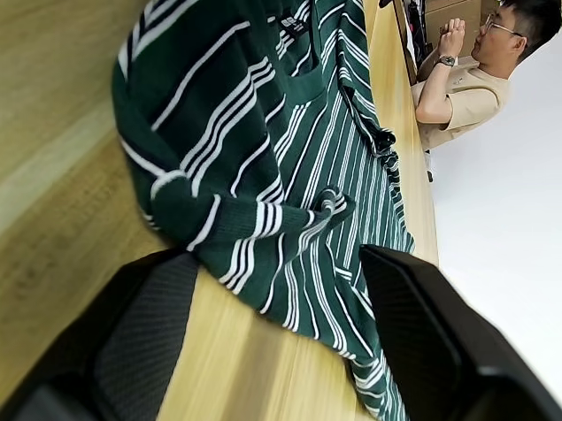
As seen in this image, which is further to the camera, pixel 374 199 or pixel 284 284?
pixel 374 199

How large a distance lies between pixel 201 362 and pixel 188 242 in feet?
0.157

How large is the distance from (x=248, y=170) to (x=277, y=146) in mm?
43

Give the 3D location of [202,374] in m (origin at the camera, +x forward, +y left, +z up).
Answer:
(0.101, 0.031, -0.064)

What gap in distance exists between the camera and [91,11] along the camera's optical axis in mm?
89

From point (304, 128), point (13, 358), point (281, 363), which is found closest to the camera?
point (13, 358)

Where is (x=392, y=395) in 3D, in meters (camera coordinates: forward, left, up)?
(0.230, -0.099, -0.165)

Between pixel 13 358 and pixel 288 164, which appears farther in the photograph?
pixel 288 164

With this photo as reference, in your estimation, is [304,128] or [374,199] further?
[374,199]

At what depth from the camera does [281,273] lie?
141 millimetres

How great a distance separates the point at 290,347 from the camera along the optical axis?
0.490ft

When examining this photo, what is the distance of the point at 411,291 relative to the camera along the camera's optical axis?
0.065 meters

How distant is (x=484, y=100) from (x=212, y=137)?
3.679ft

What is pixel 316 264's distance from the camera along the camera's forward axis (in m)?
0.177

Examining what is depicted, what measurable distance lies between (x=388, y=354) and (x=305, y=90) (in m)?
0.172

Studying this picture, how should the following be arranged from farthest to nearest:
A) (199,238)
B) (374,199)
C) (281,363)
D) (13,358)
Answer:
(374,199)
(281,363)
(199,238)
(13,358)

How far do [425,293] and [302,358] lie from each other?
120 millimetres

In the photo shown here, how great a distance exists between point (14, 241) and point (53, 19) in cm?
6.5

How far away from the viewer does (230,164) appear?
117 mm

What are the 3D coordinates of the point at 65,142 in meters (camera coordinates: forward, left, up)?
(0.078, 0.061, 0.019)

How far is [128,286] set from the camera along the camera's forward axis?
0.064 meters

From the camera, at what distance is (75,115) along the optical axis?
0.081 metres

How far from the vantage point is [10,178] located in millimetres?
66
